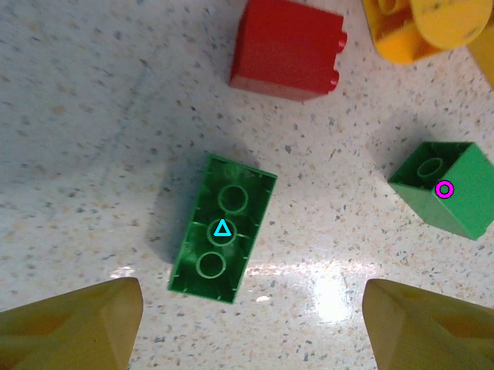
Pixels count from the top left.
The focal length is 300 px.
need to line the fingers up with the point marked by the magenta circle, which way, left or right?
Right.
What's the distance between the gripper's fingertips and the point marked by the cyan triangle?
About 5.1 cm.
